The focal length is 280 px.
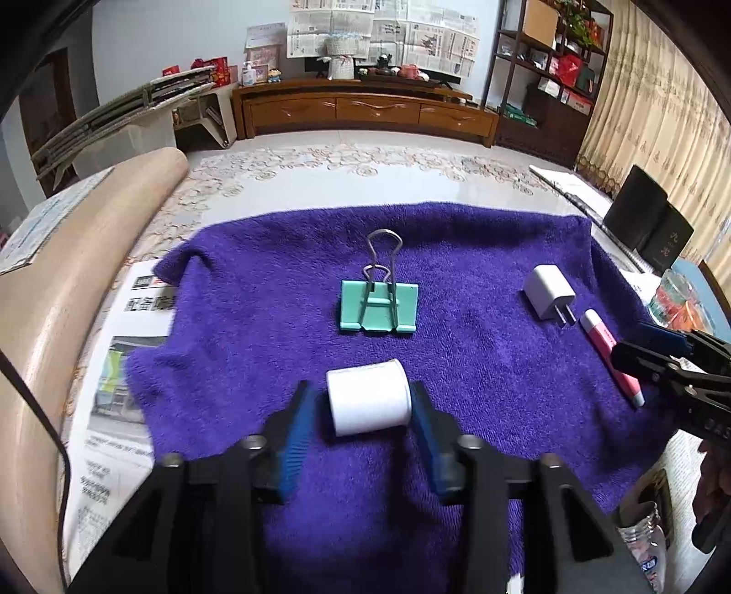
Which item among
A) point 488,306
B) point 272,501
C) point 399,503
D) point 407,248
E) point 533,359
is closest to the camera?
point 272,501

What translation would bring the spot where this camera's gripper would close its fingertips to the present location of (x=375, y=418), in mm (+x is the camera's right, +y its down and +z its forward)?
(6, 5, -24)

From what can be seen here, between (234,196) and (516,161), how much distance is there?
208.9 centimetres

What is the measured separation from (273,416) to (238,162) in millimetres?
347

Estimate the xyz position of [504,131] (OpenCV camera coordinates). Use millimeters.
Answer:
(1109, -1446, 1613)

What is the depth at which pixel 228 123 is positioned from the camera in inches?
52.49

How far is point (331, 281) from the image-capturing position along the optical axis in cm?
17.4

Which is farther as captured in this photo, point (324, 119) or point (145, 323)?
point (324, 119)

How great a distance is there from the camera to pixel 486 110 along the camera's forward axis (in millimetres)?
1501

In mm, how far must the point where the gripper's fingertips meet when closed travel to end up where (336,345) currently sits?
30

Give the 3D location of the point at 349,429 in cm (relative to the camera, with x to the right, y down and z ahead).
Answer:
(-0.5, 4.5, 10.7)

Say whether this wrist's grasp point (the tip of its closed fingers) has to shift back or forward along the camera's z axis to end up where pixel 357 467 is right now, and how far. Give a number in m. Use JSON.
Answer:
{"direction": "back", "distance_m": 0.019}

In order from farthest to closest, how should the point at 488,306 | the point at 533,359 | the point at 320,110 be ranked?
the point at 320,110 → the point at 488,306 → the point at 533,359

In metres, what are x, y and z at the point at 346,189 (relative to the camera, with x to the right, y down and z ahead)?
(-0.014, -0.127, 0.259)

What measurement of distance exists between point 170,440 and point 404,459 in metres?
0.100

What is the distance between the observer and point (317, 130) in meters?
1.557

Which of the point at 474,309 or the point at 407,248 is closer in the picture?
the point at 474,309

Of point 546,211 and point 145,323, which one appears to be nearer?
point 145,323

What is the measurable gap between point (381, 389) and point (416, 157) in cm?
33.6

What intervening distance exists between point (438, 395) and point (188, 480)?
0.115m

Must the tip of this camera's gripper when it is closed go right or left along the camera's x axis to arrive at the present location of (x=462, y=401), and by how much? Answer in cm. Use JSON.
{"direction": "right", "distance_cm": 5.2}

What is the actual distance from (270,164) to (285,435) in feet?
1.072

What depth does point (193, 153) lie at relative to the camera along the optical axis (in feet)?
4.599

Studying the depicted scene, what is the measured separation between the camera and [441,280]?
18.2cm

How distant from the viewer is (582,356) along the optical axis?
151mm

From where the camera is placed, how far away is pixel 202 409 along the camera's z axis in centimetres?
10.3

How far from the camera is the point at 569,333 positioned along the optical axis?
16.1 centimetres
